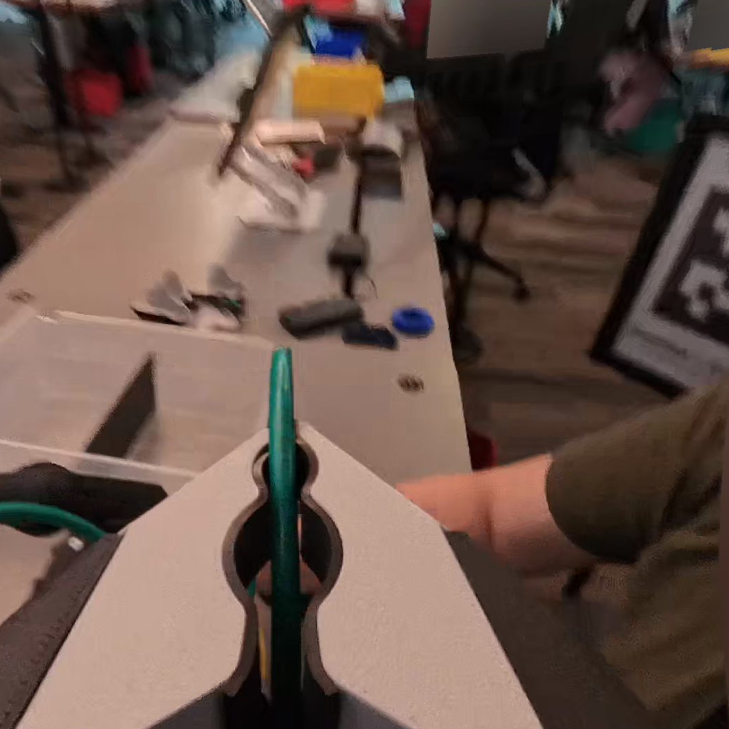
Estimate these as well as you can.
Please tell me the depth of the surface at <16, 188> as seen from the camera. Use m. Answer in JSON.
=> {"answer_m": 3.12}
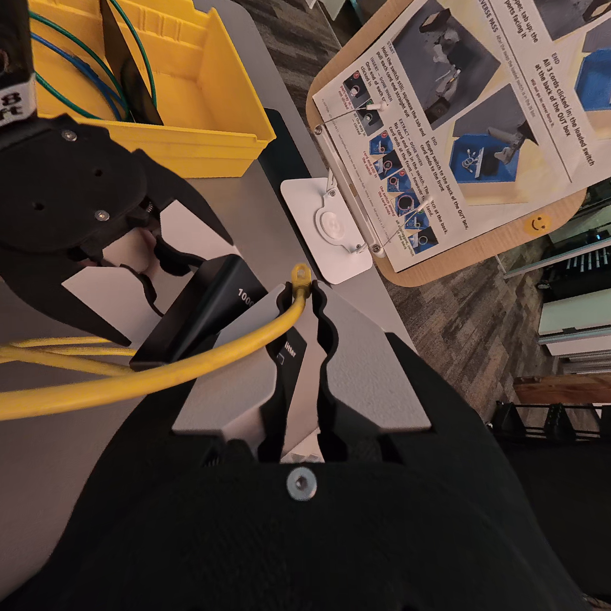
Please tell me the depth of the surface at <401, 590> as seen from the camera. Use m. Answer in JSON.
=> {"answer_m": 0.04}
